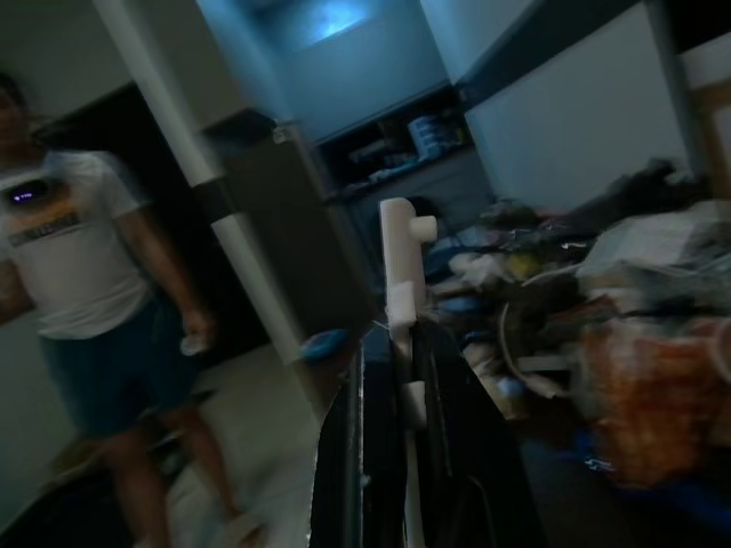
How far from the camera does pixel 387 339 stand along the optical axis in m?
0.094

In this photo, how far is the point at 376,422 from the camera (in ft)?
0.243

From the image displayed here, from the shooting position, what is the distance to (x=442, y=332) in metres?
0.097

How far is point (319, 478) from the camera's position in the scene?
0.070 meters

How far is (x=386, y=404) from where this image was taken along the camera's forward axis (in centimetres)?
7.7

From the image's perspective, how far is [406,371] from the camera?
90 millimetres

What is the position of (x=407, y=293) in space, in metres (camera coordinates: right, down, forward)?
(0.009, 0.006, 0.106)

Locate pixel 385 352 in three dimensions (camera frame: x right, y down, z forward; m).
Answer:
(0.004, 0.016, 0.089)

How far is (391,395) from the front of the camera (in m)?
0.079

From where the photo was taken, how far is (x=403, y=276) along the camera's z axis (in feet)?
0.358

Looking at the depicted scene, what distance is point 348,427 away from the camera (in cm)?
7.4

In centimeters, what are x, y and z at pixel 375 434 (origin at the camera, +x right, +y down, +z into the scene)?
(0.1, 2.6, 7.2)
